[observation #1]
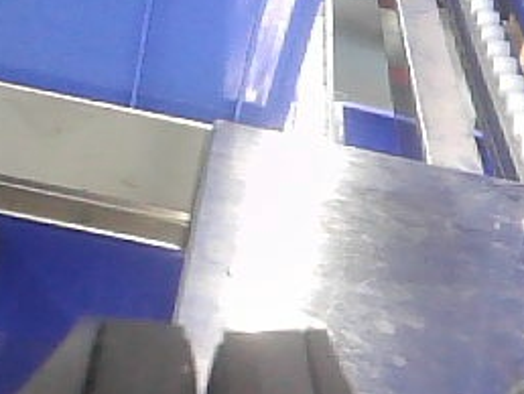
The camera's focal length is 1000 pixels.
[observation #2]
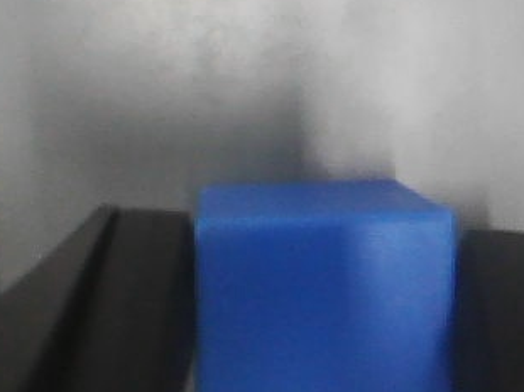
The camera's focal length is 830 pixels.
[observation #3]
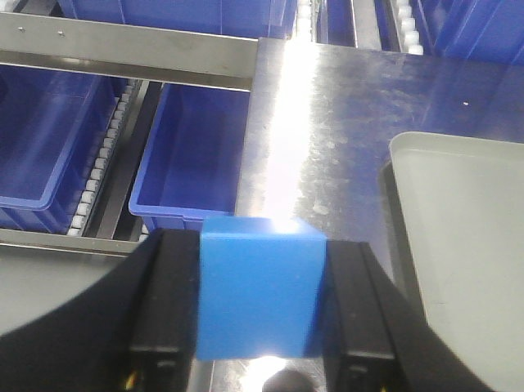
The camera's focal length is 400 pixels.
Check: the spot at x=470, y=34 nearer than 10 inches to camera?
no

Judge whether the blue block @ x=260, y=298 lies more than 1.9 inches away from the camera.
yes

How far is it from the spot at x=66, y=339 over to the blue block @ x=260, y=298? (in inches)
2.0 inches

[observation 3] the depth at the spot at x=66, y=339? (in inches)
2.6 inches

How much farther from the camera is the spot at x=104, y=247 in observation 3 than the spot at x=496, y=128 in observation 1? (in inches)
7.8 inches

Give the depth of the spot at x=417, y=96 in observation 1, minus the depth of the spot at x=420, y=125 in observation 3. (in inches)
10.6 inches

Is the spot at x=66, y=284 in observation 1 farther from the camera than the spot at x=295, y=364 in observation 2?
yes

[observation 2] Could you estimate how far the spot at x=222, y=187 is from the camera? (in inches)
5.5 inches

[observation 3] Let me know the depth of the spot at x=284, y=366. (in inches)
10.7 inches

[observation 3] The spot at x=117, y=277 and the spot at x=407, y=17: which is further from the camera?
the spot at x=407, y=17

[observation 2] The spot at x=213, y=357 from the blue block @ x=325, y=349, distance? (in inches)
0.6 inches

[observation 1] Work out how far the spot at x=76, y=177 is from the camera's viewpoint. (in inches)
25.2 inches

